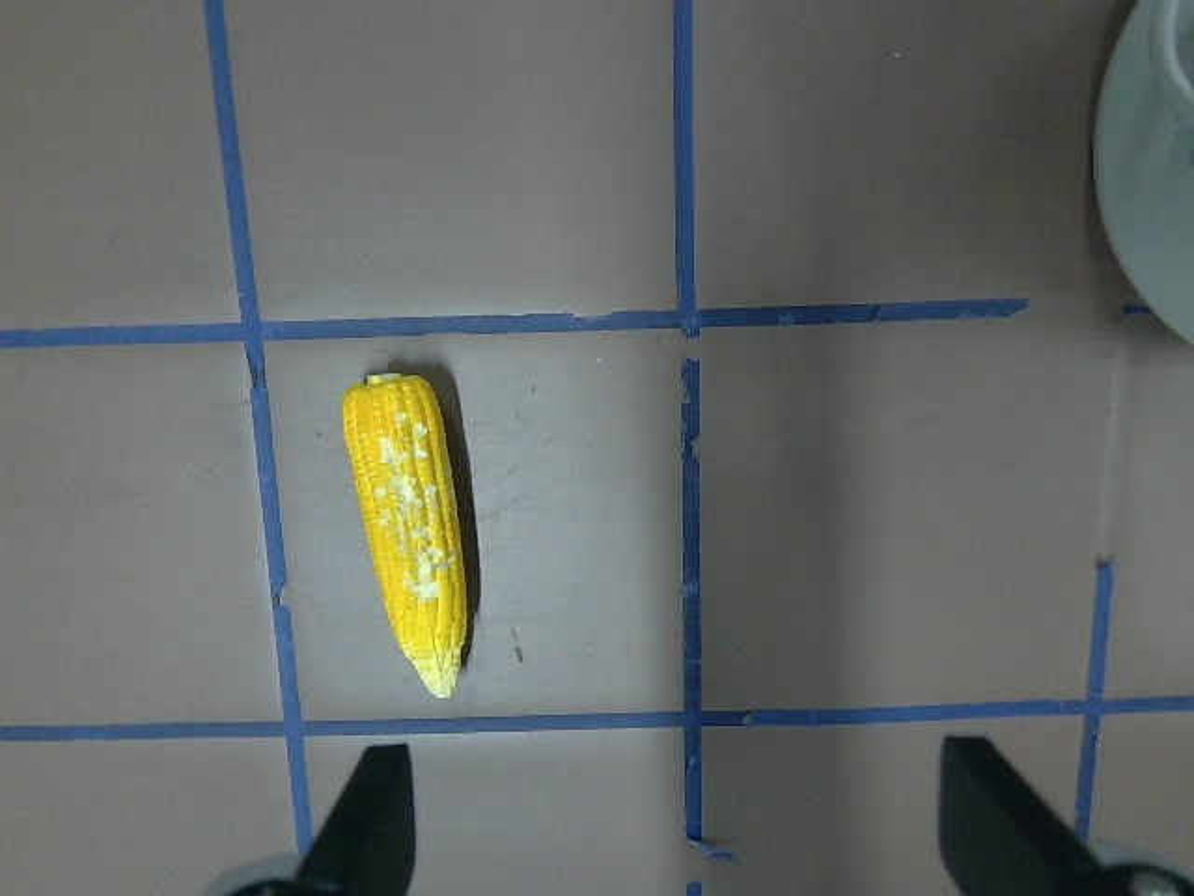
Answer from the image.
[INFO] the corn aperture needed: 4.8 cm
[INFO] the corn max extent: 18.7 cm
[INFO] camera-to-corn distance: 46.0 cm
